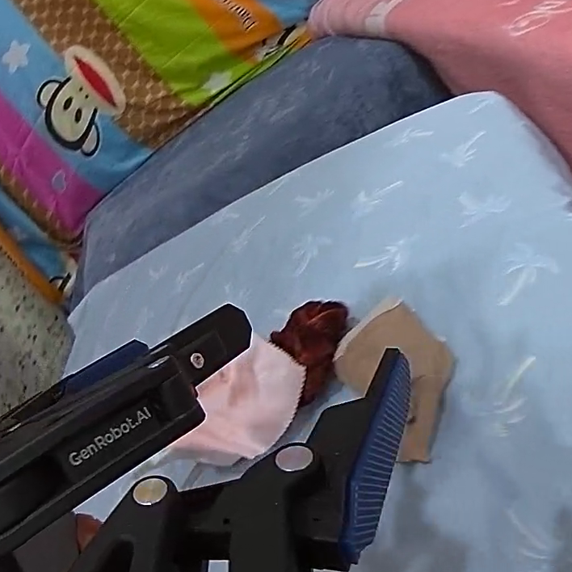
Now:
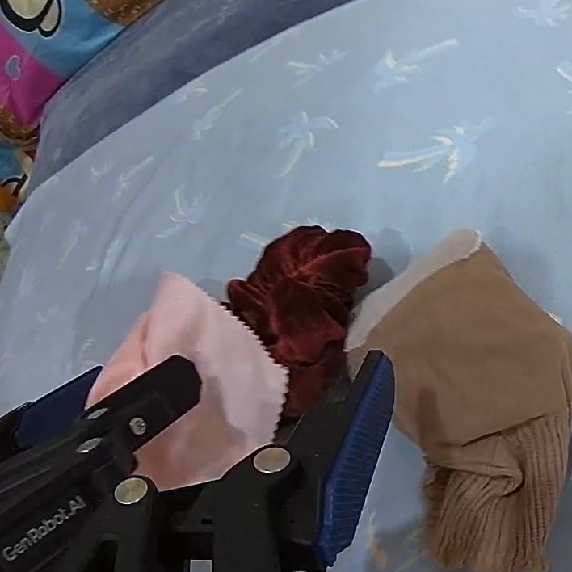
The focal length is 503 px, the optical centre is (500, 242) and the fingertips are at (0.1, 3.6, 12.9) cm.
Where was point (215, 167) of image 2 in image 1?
[251, 270]
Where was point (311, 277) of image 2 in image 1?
[317, 324]
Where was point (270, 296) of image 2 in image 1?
[295, 336]
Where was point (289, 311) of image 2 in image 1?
[306, 339]
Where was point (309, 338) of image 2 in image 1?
[318, 358]
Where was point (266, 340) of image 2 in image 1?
[291, 358]
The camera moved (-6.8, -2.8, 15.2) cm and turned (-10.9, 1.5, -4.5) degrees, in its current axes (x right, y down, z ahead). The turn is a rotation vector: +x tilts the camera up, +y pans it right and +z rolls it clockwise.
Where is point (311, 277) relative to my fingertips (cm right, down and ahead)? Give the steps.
Match in image 1: (317, 324)
Lens distortion: too large to triangulate
Estimated depth ≈ 17.2 cm
Right of the camera ≈ -6.8 cm
Down from the camera ≈ 1.3 cm
From the fingertips = (right, down, depth) - fingertips = (-6.8, 1.3, 17.2) - (0.1, 3.6, 12.9) = (-6.9, -2.3, 4.3) cm
Between the fingers? no
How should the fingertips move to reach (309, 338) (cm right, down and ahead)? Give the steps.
Match in image 1: (318, 358)
Lens distortion: significant, but it mostly cancels in the depth
With the camera's turn undone = (318, 358) rotated by (10.9, -1.5, 4.5) degrees = (302, 246)
Shift in y = 246 - 338 = -92 px
Pixels from centre = 246 - 242 = 4 px
Depth = (focal length * move down - pixels from centre * move ahead) / shift = (503 * (-2.8) - 4 * 15.2) / (-92) = (-1408.4 - 60.8) / (-92) = -1469.2 / (-92) = 16.0 cm
Right of the camera ≈ -6.5 cm
Down from the camera ≈ 3.3 cm
From the fingertips = (right, down, depth) - fingertips = (-6.5, 3.3, 16.0) - (0.1, 3.6, 12.9) = (-6.6, -0.3, 3.1) cm
Between the fingers? no
